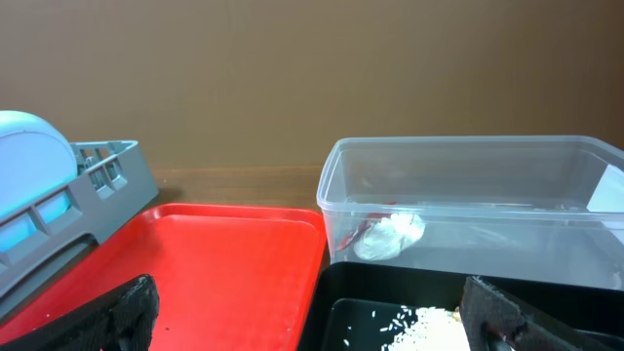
<question>Sideways move to line up with the black tray at (361,288), please. Tell me briefly.</question>
<answer>Approximately 51 mm to the right.</answer>
<question>camera to the black tray at (361,288) distance pls
Tell me briefly.</question>
<answer>315 mm, roughly.</answer>
